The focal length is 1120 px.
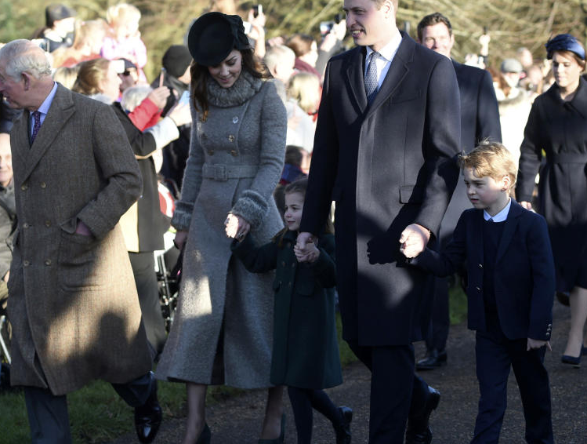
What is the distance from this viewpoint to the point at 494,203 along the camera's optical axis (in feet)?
15.8

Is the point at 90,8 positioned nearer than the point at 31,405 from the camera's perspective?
No

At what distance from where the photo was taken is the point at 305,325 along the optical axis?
17.8 feet

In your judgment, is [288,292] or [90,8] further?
[90,8]

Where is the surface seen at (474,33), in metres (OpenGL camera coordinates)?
(3.22, 3.35, -20.01)

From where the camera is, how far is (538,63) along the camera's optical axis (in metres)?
18.4

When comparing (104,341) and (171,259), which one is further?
(171,259)

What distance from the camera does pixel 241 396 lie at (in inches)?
280

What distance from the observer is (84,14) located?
2246 centimetres

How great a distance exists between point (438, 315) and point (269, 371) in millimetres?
2311

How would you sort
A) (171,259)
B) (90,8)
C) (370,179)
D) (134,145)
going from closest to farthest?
(370,179) < (134,145) < (171,259) < (90,8)

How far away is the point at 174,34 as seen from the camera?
21.7 metres

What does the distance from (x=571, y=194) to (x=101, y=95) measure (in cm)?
329

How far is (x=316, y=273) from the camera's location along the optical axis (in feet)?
17.6

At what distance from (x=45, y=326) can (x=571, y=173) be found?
3.93 meters

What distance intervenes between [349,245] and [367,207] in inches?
8.1

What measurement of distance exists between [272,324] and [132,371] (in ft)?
2.45

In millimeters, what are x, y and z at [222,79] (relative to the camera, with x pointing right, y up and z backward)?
(-357, 711, -5620)

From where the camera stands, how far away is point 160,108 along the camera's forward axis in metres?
7.24

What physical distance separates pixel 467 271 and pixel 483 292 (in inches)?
5.7

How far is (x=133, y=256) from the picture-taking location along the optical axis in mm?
7275

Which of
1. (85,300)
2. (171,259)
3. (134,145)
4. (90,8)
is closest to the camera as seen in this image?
(85,300)

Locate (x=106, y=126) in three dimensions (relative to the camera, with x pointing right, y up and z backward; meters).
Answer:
(-0.92, 0.47, -5.54)
